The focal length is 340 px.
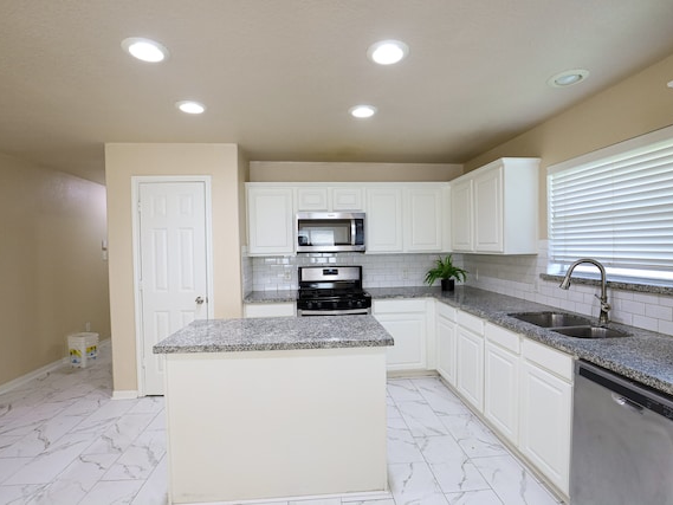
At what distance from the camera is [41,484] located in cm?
215

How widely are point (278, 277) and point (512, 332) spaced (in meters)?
2.63

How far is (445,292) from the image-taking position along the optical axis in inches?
146

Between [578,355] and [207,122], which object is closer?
[578,355]

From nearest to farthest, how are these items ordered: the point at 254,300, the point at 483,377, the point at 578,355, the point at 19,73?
the point at 578,355 < the point at 19,73 < the point at 483,377 < the point at 254,300

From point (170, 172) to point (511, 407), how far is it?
3.44 metres

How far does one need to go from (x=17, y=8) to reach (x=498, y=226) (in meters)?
3.19

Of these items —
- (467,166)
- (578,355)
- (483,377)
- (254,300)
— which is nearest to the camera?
(578,355)

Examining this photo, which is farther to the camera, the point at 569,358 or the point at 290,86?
the point at 290,86

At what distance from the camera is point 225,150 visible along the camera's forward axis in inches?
131

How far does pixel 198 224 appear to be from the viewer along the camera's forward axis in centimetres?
333

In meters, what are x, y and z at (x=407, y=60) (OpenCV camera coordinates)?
(0.39, -1.04, 1.84)

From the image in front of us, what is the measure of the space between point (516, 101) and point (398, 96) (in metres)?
0.85

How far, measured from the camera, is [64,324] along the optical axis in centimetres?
446

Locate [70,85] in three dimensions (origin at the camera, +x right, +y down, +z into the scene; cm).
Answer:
(-159, -100, 210)

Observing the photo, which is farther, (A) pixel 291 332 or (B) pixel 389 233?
(B) pixel 389 233

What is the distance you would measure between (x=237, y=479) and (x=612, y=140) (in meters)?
3.04

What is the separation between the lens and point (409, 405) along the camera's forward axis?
3.05 m

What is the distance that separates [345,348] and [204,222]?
2.14 metres

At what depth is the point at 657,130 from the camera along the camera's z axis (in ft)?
6.12

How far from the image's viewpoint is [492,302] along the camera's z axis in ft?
9.64

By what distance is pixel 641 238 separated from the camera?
6.61 feet

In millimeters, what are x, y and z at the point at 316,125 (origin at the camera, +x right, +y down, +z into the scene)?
(-165, -1057, 2866)
